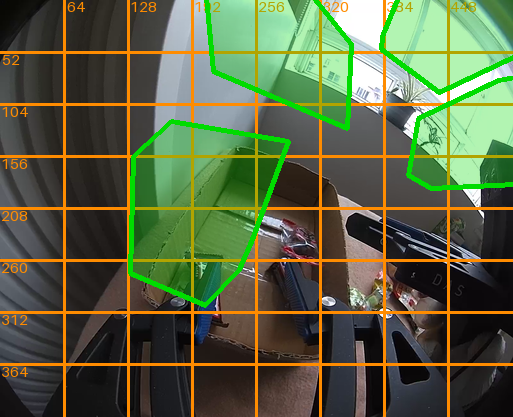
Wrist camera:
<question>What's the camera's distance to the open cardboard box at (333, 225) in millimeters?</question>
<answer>244 mm</answer>
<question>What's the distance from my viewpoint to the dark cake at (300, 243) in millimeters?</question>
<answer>229 mm</answer>
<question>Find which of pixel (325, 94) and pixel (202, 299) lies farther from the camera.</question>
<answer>pixel (325, 94)</answer>
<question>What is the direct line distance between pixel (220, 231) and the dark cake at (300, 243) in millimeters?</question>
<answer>99 mm</answer>
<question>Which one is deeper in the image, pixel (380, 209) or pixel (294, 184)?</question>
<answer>pixel (380, 209)</answer>
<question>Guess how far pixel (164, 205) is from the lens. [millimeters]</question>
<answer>240 mm</answer>
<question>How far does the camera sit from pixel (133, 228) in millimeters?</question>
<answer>279 mm</answer>
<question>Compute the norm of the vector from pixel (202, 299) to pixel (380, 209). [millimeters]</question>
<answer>997 mm</answer>
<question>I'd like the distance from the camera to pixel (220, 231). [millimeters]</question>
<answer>245 mm</answer>
